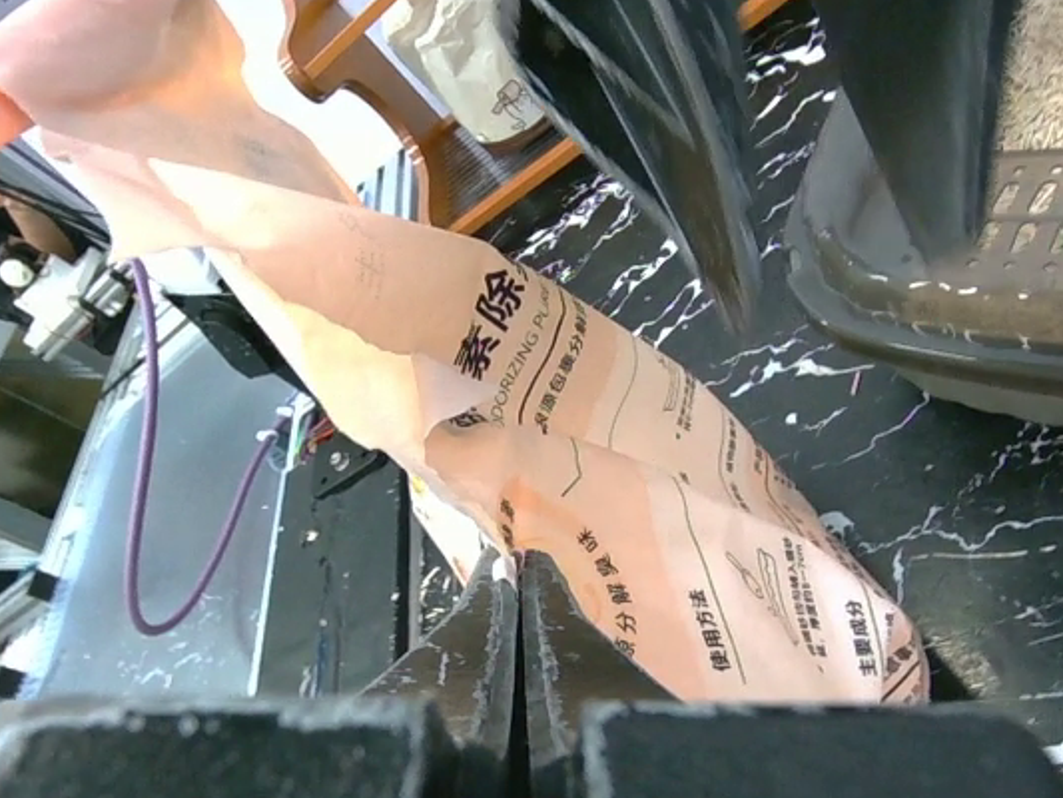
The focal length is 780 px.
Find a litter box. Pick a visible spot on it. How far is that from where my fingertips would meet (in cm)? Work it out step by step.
Where the fingertips would meet: at (523, 571), depth ≈ 14.9 cm
Litter box: at (1036, 326), depth ≈ 20.7 cm
Forward = object depth - fingertip depth = 20.7 - 14.9 = 5.8 cm
Right of the fingertips ≈ 13.6 cm
Down from the fingertips ≈ -5.8 cm
Total distance = √(forward² + right² + down²) = √(5.8² + 13.6² + (-5.8)²) = 15.9 cm
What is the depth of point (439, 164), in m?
0.62
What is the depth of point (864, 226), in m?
0.25
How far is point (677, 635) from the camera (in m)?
0.15
